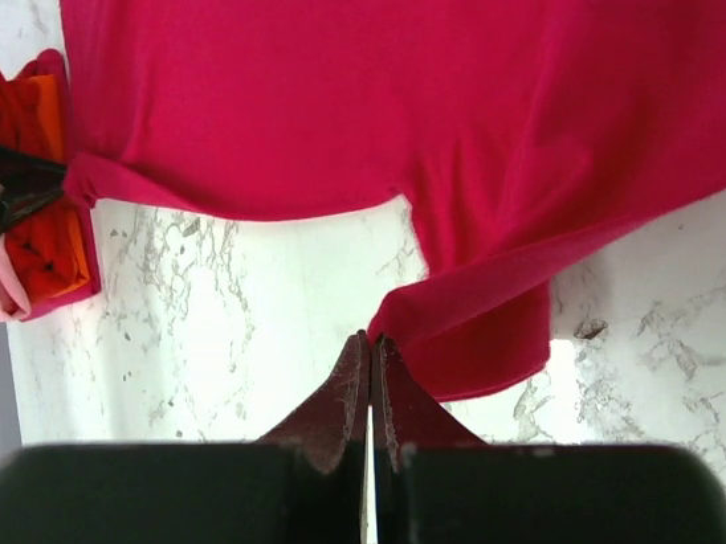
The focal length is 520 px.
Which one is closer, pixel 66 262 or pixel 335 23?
pixel 335 23

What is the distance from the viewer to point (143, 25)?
382mm

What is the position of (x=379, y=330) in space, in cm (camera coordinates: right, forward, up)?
(0.5, 15.3, -1.7)

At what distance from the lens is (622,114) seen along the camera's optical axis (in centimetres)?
17.7

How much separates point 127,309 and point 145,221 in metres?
0.086

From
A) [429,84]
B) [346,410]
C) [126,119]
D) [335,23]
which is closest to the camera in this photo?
[346,410]

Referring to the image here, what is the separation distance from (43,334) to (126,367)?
0.205 metres

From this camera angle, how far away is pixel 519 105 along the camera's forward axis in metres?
0.208

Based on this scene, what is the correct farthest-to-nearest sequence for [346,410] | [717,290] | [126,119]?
1. [126,119]
2. [717,290]
3. [346,410]

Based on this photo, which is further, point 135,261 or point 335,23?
point 135,261

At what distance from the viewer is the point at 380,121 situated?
0.831ft

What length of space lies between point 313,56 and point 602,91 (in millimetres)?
156

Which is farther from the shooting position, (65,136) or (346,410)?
(65,136)

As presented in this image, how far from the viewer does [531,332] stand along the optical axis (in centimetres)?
20.4

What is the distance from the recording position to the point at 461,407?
23.9 centimetres

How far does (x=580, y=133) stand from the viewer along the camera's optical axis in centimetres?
18.5

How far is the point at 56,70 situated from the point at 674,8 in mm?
495

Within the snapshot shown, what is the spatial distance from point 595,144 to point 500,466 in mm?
177

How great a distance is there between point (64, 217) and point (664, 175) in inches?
18.82

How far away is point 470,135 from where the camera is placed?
0.738ft

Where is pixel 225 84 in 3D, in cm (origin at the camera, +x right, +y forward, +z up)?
(-8.5, 32.5, 11.7)

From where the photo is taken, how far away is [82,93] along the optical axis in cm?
44.8

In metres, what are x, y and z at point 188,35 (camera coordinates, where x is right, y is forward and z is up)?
(-0.115, 0.344, 0.156)
